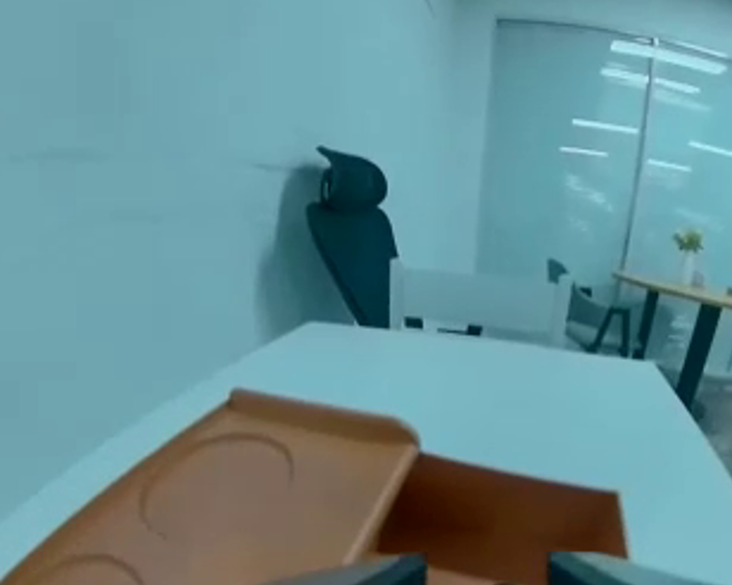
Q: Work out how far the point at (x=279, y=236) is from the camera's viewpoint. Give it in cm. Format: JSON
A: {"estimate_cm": 102.0}
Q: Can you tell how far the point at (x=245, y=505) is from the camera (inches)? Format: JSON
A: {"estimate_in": 6.4}
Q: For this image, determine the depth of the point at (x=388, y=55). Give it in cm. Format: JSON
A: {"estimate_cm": 149.7}
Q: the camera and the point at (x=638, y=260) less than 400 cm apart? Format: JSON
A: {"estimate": true}
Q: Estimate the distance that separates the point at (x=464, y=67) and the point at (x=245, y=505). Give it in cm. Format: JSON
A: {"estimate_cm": 278.4}
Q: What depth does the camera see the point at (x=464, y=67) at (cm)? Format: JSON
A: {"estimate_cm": 230.6}
